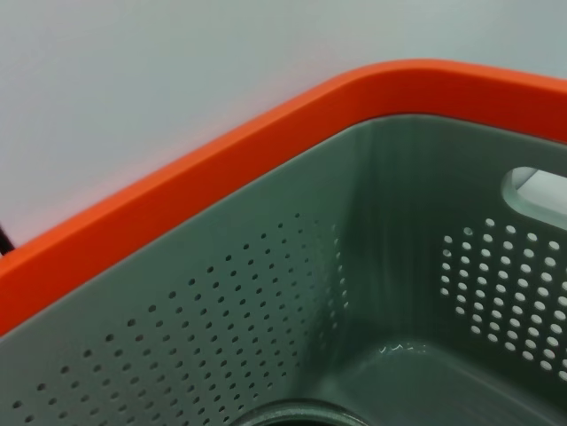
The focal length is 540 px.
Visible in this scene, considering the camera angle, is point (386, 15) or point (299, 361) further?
point (299, 361)

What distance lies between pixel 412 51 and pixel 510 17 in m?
0.10

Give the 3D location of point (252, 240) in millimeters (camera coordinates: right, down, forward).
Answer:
(-12, 11, 245)

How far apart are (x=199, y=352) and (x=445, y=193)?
0.465 ft

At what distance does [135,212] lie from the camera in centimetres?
20.3

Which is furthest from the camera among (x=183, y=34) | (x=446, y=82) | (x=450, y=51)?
(x=450, y=51)

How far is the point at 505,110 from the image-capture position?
0.731 feet

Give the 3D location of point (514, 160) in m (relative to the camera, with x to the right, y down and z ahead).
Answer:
(0.101, -0.024, 0.233)

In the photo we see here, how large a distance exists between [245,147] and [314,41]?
6.0 cm

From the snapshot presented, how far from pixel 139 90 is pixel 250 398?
18.0 centimetres

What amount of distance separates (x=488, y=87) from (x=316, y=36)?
0.08 m

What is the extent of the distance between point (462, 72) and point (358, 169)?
0.07 m

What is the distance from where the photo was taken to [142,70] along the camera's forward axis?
0.19 metres

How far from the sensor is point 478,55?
332 mm

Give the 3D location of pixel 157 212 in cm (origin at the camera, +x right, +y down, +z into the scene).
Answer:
(-4.6, -0.2, 20.9)

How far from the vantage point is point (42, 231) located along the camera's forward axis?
0.637 feet

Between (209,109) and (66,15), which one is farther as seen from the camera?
(209,109)

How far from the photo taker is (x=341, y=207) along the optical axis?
0.899 ft

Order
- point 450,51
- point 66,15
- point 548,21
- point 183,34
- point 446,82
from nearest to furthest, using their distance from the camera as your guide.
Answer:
point 66,15 < point 183,34 < point 446,82 < point 450,51 < point 548,21

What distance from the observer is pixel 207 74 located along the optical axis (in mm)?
212

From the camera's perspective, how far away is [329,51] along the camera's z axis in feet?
0.81

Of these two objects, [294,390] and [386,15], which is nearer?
[386,15]

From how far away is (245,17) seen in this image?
21.2 cm
